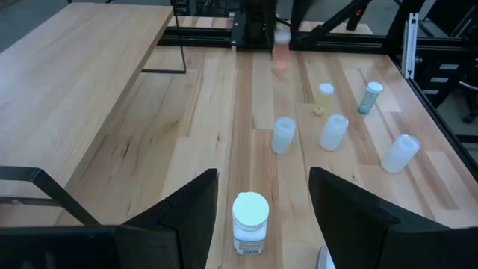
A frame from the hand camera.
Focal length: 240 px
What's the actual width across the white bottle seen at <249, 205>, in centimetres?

3.6cm

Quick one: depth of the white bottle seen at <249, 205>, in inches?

10.2in

